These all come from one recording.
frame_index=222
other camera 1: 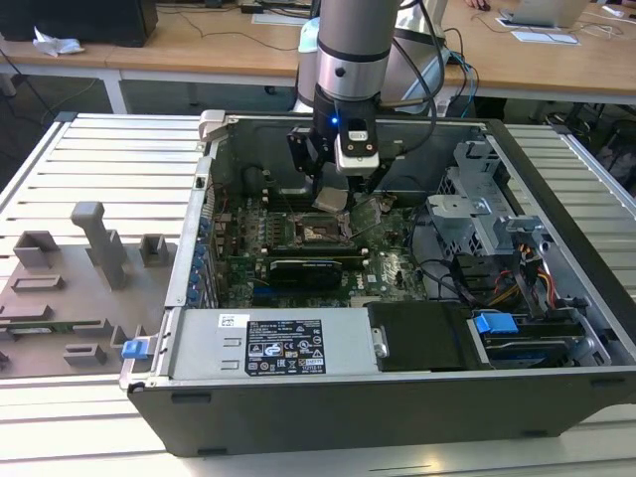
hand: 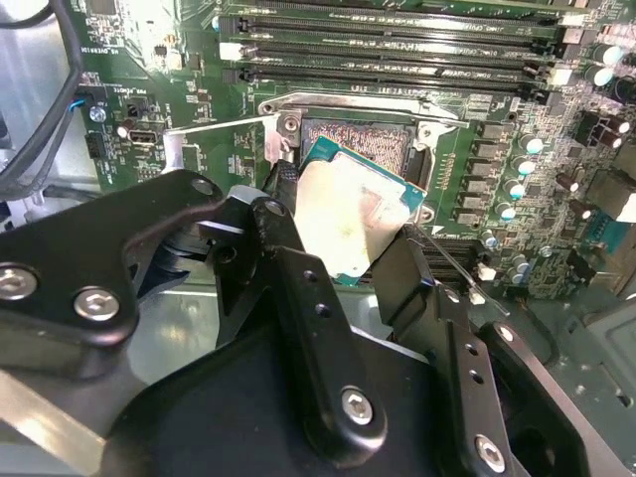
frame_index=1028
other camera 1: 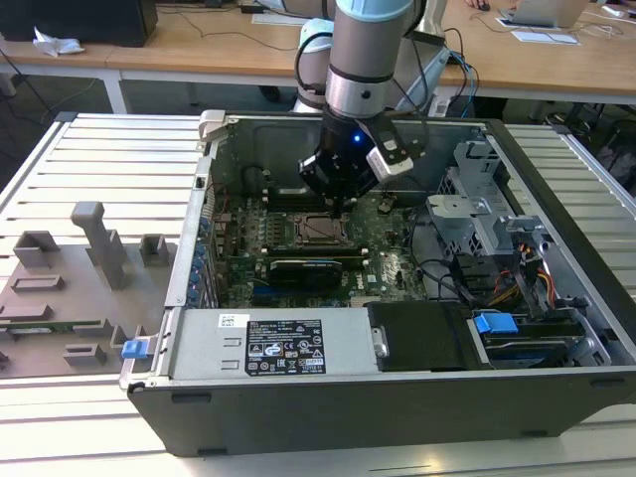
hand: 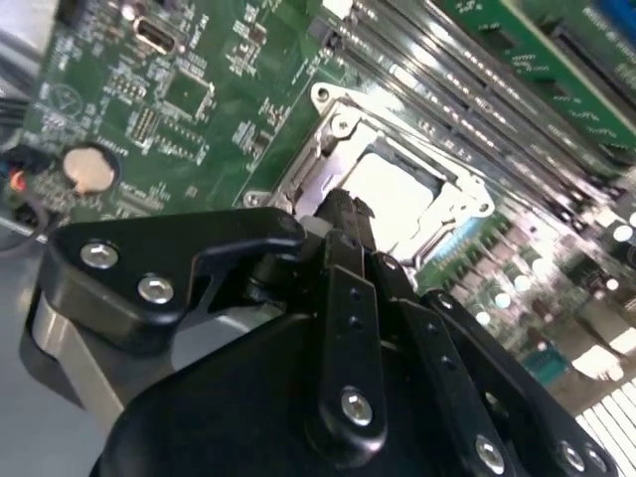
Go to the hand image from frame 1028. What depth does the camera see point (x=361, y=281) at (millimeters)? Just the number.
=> 99
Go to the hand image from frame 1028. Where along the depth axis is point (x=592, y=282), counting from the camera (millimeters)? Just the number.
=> 203
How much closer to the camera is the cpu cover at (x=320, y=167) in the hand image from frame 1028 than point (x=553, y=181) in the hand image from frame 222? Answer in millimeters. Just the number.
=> 54
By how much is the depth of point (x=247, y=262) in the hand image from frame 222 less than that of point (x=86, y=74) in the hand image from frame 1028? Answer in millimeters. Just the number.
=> 44
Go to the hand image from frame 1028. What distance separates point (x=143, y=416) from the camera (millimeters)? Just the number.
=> 54
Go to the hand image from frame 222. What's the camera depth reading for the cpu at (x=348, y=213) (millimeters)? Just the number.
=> 142
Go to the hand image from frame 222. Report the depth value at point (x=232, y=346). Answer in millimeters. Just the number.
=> 70
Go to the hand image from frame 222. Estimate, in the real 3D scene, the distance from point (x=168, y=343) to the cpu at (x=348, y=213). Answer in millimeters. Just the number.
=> 143
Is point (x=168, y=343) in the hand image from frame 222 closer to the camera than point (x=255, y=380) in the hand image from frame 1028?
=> No
